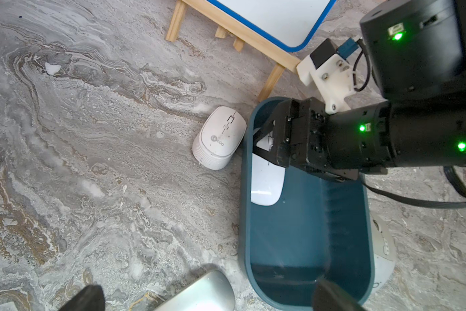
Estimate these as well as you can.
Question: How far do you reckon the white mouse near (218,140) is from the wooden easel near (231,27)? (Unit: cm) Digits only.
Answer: 14.0

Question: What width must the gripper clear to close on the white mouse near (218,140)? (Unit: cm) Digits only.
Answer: 5.5

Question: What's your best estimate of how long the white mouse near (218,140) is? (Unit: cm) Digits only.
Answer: 9.1

